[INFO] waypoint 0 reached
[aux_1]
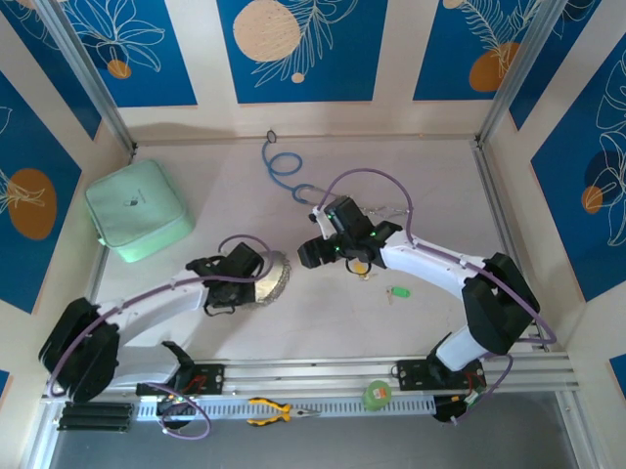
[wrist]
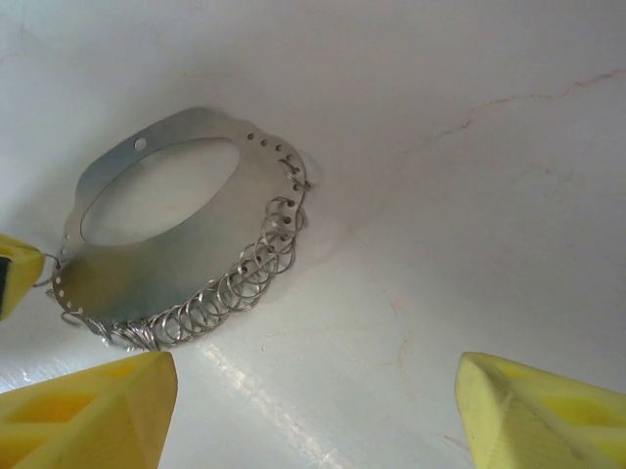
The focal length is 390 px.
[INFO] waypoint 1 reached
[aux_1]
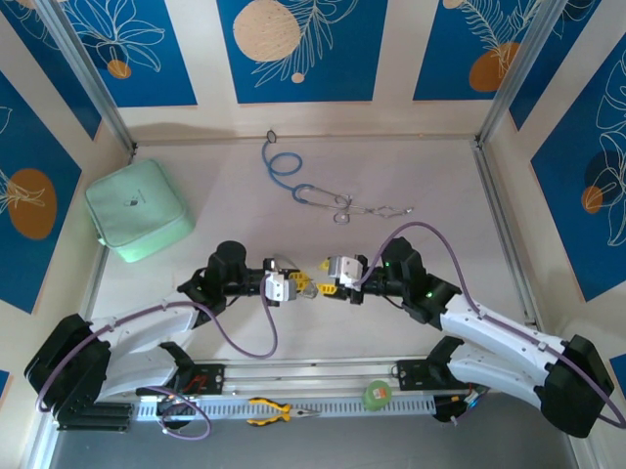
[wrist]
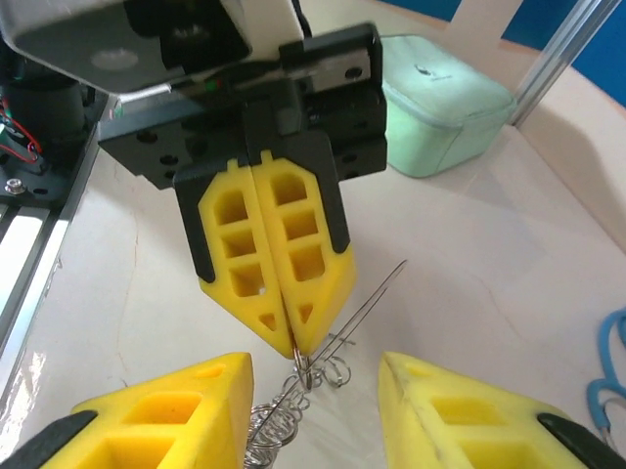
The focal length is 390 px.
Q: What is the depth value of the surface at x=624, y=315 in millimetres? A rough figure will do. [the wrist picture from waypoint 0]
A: 160 mm
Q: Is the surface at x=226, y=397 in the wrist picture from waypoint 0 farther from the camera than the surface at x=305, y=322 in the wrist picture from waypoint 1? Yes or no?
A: yes
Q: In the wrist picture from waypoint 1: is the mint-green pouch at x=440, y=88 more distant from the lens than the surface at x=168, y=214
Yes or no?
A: yes
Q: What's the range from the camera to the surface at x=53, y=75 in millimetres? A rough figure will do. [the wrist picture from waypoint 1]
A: 306 mm
